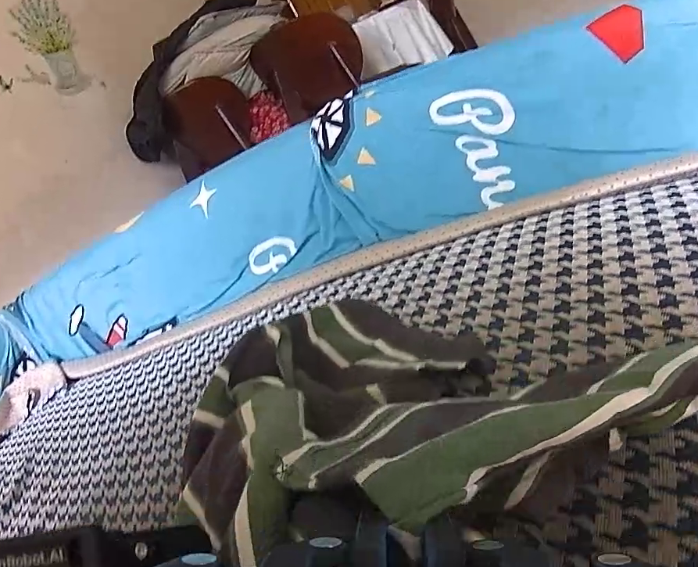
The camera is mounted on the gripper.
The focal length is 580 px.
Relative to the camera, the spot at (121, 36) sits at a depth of 2.087 m.
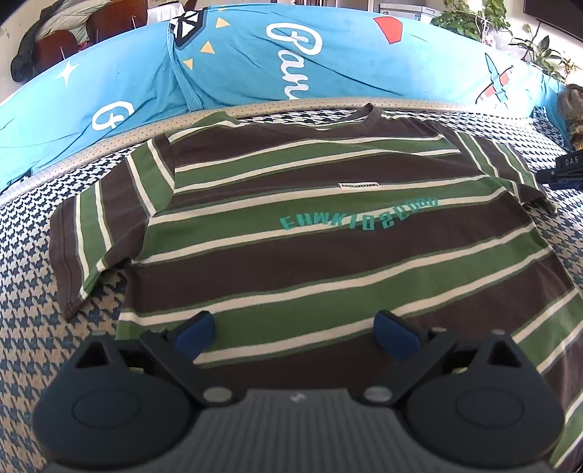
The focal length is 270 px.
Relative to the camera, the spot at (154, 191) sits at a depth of 0.229 m.
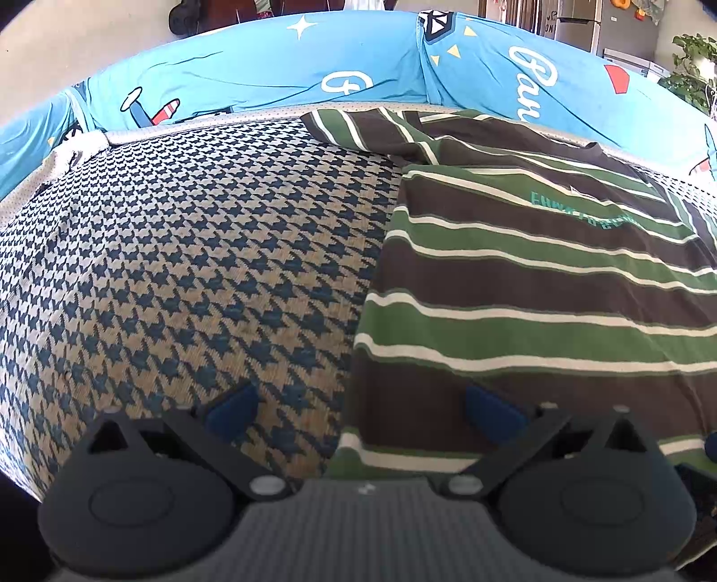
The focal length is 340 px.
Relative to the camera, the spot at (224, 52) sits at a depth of 0.393 m.
